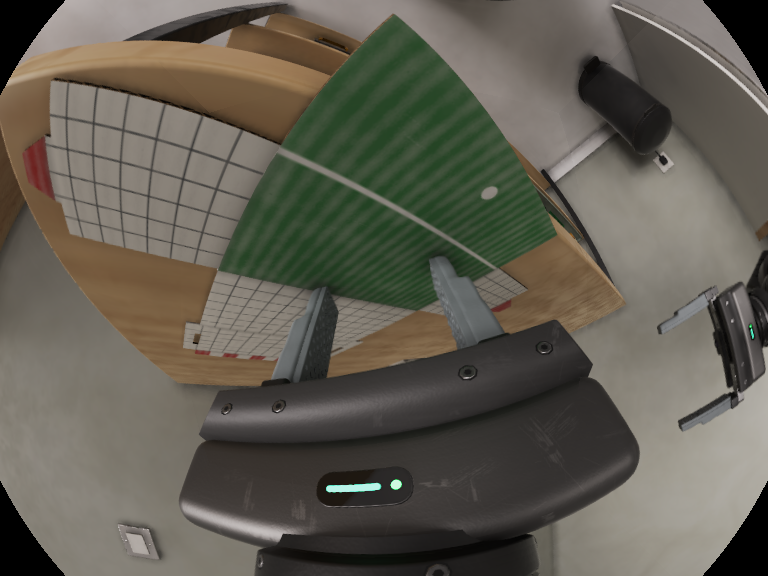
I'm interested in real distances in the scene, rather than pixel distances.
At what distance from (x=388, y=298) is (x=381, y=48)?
15.6 centimetres

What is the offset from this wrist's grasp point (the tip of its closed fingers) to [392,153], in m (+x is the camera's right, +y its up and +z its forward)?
(0.004, 0.044, -0.075)

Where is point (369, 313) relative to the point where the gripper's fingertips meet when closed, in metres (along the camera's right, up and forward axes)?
(-0.010, -0.021, 0.053)

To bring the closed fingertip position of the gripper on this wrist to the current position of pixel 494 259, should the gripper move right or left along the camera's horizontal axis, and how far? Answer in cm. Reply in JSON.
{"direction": "right", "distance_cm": 7.5}

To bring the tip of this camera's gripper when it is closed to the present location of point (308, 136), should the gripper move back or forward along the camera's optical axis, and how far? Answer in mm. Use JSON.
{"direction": "back", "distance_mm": 87}

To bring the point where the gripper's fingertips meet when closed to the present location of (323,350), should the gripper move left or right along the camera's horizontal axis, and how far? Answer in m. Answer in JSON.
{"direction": "left", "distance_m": 0.027}

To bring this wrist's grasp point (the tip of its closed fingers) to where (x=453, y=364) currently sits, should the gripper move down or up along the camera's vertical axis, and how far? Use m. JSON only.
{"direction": "down", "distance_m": 0.020}

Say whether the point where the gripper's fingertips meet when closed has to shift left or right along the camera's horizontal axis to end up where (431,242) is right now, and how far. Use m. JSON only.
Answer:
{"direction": "right", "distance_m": 0.026}

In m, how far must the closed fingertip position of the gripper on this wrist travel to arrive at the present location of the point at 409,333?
0.154

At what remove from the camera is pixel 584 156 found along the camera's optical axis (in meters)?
0.921

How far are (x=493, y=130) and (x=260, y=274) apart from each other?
0.125m

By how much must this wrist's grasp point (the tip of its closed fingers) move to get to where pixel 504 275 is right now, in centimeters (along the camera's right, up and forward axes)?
(9.6, 0.9, 3.6)

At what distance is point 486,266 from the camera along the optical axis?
168mm

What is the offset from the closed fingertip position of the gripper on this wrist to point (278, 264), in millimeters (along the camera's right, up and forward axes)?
(-51, 11, -31)

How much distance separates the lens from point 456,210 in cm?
11.0

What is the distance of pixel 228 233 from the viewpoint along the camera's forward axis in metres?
0.094

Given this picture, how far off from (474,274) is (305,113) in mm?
151

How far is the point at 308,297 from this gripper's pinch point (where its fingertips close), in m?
0.048

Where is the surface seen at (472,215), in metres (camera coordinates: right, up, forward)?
(0.042, 0.034, 0.115)

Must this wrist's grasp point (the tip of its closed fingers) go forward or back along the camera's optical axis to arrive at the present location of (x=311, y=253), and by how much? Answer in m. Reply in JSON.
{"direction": "back", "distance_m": 0.033}
